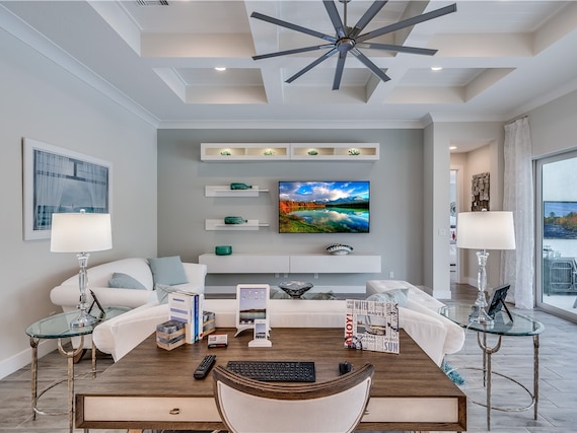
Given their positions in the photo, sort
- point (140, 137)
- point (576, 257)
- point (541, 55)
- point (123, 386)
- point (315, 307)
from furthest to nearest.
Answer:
point (140, 137)
point (576, 257)
point (541, 55)
point (315, 307)
point (123, 386)

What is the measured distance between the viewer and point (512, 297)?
4483mm

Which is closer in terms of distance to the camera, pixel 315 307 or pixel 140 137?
pixel 315 307

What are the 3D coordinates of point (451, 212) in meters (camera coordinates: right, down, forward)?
(3.33, -0.08, 6.24)

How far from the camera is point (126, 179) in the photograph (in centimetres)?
441

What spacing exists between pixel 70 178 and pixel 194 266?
180 centimetres

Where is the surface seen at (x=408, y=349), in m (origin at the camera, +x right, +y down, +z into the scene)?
(0.55, 0.60, 1.40)

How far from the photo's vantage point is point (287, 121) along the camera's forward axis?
5.18 meters

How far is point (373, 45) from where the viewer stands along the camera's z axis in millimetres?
2293

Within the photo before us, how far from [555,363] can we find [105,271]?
4401mm

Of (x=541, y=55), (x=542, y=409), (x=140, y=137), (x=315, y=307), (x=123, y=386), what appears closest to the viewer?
(x=123, y=386)

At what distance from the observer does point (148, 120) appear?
500 centimetres

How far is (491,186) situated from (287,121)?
349 cm

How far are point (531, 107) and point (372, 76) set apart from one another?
2.36m

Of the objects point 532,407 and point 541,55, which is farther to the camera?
point 541,55

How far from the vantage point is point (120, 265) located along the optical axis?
3610mm

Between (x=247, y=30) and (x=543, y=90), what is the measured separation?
374 centimetres

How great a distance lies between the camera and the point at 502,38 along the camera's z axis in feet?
10.0

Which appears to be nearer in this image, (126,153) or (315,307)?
(315,307)

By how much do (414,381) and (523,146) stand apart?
4.57 m

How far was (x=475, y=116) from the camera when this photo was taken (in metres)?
4.78

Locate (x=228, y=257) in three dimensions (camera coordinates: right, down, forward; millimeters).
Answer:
(-940, 641, 4955)

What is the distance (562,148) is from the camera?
12.3 ft
